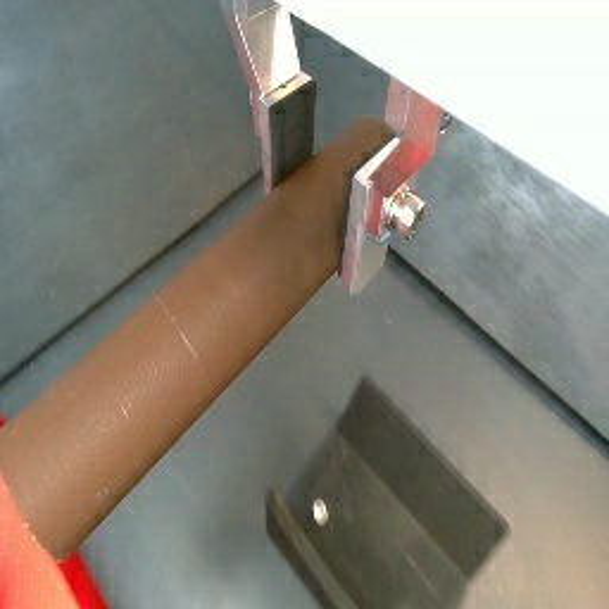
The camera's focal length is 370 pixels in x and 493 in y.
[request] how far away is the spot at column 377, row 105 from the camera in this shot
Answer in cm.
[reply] approx. 38.0 centimeters
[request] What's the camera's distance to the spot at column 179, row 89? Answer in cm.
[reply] approx. 35.6 centimeters
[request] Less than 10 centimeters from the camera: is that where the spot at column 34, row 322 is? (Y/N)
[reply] N
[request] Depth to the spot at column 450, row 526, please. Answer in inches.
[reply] approx. 10.0 inches
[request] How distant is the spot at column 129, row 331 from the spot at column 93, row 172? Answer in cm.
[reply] approx. 25.8 centimeters
